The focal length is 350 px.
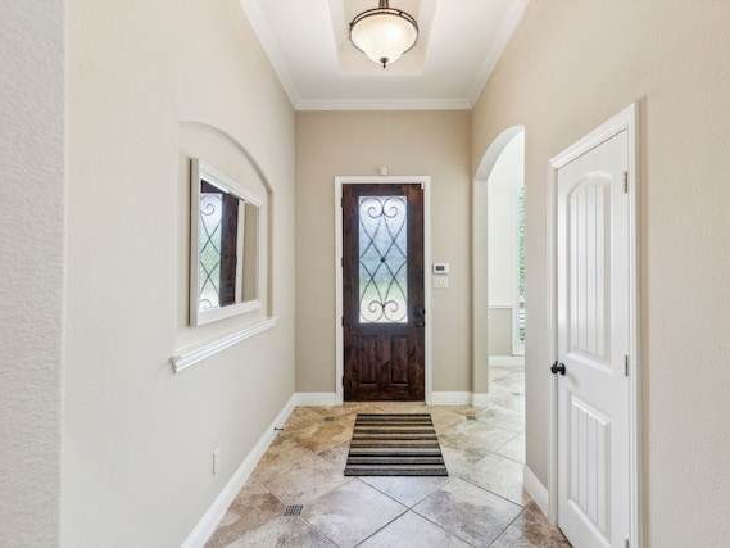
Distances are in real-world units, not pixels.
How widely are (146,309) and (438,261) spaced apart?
281cm

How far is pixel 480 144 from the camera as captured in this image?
333cm

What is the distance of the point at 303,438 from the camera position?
9.91ft

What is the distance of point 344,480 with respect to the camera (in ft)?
7.82

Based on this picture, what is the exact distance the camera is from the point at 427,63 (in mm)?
3023

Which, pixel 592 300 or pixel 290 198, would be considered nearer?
pixel 592 300

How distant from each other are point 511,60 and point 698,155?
6.41 feet

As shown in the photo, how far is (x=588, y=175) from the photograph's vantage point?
1.60 m

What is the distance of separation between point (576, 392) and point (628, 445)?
41 centimetres

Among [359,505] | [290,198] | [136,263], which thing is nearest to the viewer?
[136,263]

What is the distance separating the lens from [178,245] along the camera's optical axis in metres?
1.70

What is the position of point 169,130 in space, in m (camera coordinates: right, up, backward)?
(-0.81, 0.60, -1.54)

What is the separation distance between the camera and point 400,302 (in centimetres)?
375

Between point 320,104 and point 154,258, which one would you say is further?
point 320,104

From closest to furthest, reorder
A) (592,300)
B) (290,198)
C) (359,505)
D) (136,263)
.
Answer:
(136,263), (592,300), (359,505), (290,198)

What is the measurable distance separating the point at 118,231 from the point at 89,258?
16 centimetres

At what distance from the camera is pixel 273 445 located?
290 centimetres

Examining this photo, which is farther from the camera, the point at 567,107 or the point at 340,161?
the point at 340,161

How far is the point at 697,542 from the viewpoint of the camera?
1.02m

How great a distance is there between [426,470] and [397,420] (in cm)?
87

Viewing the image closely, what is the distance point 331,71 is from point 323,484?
10.9 ft

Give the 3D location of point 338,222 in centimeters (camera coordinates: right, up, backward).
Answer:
(-27, 54, -375)

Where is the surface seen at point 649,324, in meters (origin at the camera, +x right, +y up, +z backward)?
(1.03, -0.18, -1.22)
